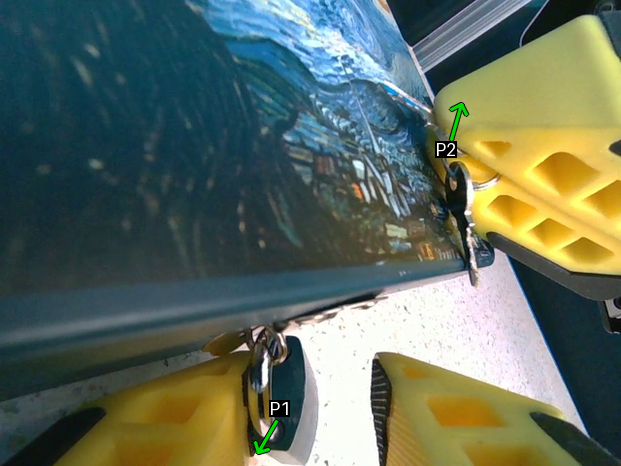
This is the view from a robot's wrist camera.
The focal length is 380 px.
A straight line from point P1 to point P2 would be 10.8 centimetres long.
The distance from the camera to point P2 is 9.0 centimetres.
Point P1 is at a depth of 10.8 centimetres.
